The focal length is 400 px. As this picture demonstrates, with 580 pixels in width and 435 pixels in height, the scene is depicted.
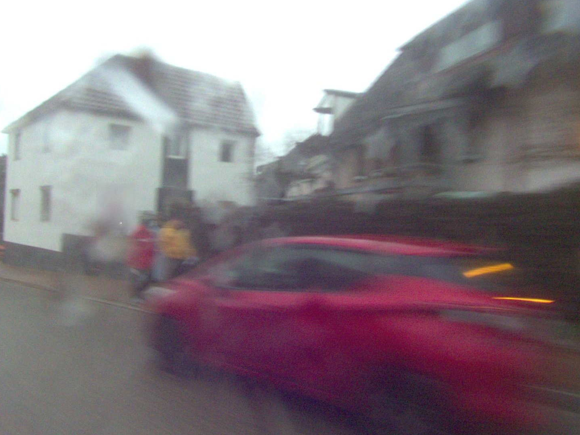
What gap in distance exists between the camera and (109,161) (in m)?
13.8

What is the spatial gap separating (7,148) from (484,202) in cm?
1900

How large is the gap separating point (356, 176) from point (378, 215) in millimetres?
7949

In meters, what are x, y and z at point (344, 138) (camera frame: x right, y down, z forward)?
(1.34, -1.92, 10.32)

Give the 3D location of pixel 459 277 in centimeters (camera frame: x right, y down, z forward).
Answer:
(110, 38, 275)

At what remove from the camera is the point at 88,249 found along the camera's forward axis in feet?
39.8

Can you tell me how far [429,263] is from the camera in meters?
2.86

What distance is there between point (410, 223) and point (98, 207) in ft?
37.2

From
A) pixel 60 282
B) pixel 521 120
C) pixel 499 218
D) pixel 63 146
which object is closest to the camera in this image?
pixel 499 218

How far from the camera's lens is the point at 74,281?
11.7 m

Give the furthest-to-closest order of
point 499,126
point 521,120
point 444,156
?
1. point 444,156
2. point 499,126
3. point 521,120

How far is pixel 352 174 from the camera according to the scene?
14385 millimetres

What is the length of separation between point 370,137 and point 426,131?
2393 mm

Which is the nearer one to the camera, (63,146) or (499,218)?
(499,218)

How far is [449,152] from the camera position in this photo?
1014 cm

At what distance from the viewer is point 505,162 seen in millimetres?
8758

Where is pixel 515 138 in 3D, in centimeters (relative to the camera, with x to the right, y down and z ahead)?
(446, -152, 858)

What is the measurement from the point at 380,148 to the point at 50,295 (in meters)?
10.5

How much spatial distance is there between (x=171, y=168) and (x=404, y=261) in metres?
13.4

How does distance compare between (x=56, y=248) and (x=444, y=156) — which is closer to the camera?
(x=444, y=156)

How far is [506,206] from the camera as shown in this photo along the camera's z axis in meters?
5.53

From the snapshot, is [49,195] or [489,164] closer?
[489,164]

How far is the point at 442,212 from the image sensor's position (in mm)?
5904
